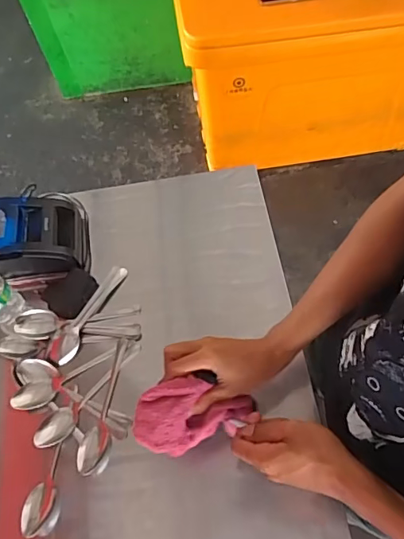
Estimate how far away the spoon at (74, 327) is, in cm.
72.6
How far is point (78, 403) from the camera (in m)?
0.636
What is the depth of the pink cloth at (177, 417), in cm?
51.0
